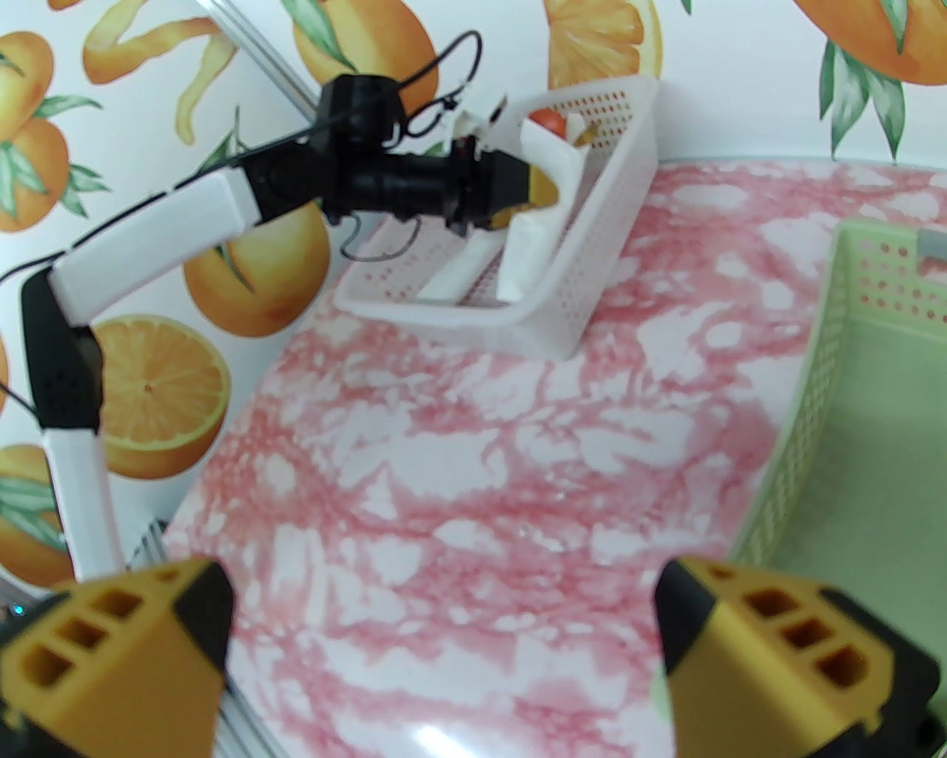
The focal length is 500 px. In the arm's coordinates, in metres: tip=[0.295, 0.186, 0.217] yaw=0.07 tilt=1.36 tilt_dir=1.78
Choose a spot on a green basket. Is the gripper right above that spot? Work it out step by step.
Green basket: at (840, 438)
Where the gripper would land: (655, 683)
Offset right in the image ≈ 0.155 m
Offset up in the image ≈ 0.096 m
Image right, in the arm's axes = (cos(yaw), sin(yaw)) = (cos(0.07), sin(0.07)) = (0.998, 0.070)
Image up, in the arm's axes = (-sin(yaw), cos(yaw)) = (-0.070, 0.998)
Move = offset right * image right + offset up * image up = 0.155 * (0.998, 0.070) + 0.096 * (-0.070, 0.998) = (0.148, 0.107) m
New position = tip + move = (0.295, 0.186) + (0.148, 0.107) = (0.443, 0.293) m
Length of the move = sqrt(0.148^2 + 0.107^2) = 0.183 m
Lined up (within 0.02 m)? 0.183 >= 0.02, so no
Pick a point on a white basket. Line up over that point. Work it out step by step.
White basket: at (547, 322)
Where the gripper would land: (655, 683)
Offset right in the image ≈ -0.002 m
Offset up in the image ≈ 0.240 m
Image right, in the arm's axes = (cos(yaw), sin(yaw)) = (cos(0.07), sin(0.07)) = (0.998, 0.070)
Image up, in the arm's axes = (-sin(yaw), cos(yaw)) = (-0.070, 0.998)
Move = offset right * image right + offset up * image up = -0.002 * (0.998, 0.070) + 0.240 * (-0.070, 0.998) = (-0.019, 0.239) m
New position = tip + move = (0.295, 0.186) + (-0.019, 0.239) = (0.276, 0.425) m
Length of the move = sqrt((-0.019)^2 + 0.239^2) = 0.240 m
Already lined up (within 0.02 m)? 0.240 >= 0.02, so no
